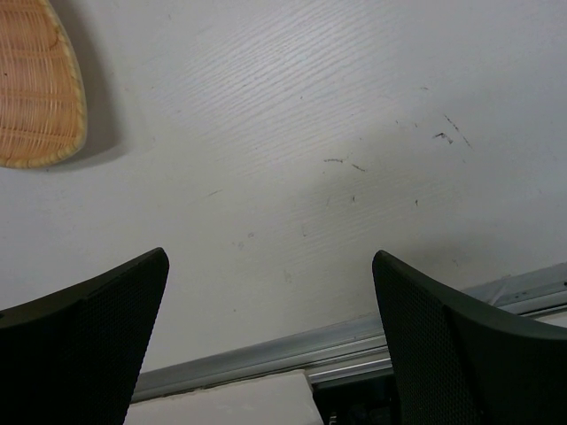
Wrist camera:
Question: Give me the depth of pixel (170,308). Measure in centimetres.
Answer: 35.9 centimetres

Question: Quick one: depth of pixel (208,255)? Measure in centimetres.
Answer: 33.6 centimetres

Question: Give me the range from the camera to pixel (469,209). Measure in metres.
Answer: 0.273 metres

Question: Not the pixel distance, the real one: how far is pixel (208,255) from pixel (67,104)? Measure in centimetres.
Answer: 18.3 centimetres

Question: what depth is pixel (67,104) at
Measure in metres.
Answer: 0.303 metres

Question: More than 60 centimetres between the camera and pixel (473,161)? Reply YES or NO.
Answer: NO

